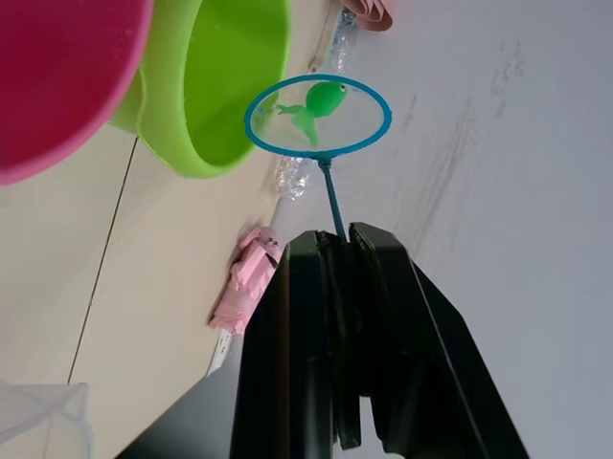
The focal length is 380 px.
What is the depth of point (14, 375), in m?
0.249
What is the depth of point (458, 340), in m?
0.060
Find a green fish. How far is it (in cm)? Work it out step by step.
Pixel: (327, 95)
Endpoints: (296, 126), (338, 82)
Size in the image = sqrt((338 - 296)**2 + (126 - 82)**2) = 61 px
Real size ~ 3.4 cm
Distance = focal length * real size / size in the image = 380 * 3.4 / 61 = 21.2 cm
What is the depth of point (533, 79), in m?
0.622
